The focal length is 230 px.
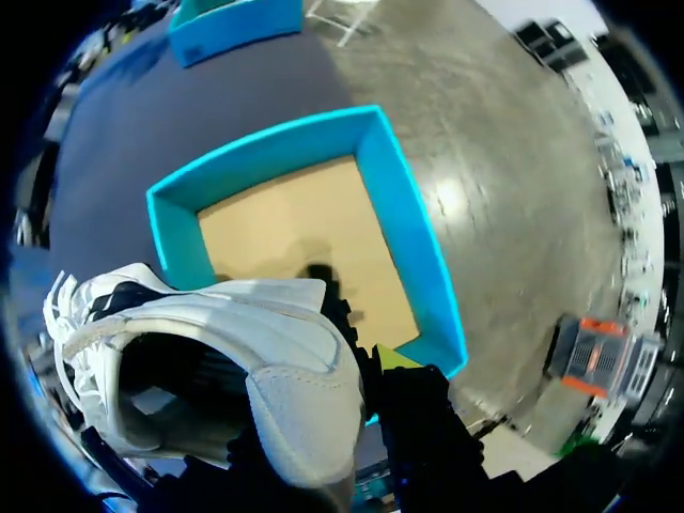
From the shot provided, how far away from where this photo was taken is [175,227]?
0.718 ft

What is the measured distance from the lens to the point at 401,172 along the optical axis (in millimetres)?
247

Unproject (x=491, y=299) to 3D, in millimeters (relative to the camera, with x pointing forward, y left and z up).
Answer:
(1364, -940, -259)

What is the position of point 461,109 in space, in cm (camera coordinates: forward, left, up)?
(131.6, -81.2, 119.5)

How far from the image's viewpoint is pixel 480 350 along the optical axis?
136.0cm

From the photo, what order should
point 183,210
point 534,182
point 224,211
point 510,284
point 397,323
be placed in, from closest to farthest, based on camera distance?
point 183,210
point 224,211
point 397,323
point 510,284
point 534,182

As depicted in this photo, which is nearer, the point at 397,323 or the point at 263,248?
the point at 263,248

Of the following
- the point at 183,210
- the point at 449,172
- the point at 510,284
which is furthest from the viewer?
the point at 510,284

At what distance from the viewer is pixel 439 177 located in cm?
125.8

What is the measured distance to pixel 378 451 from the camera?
1.305 ft

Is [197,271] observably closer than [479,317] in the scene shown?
Yes

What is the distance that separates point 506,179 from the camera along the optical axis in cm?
141.1

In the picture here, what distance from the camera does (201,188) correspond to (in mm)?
237

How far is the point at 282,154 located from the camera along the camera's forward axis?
10.37 inches

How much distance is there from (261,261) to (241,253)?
1.44 inches

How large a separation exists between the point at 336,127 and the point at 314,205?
0.448ft

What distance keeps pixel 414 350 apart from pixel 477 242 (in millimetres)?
1222

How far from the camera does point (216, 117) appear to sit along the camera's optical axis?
29.7cm

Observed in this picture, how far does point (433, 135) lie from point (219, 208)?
1.402 meters

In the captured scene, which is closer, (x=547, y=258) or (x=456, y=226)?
(x=456, y=226)

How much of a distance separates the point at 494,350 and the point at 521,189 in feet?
4.353

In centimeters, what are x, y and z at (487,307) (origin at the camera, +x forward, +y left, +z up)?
(136.0, -91.3, -31.0)

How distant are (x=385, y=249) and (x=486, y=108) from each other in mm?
2007
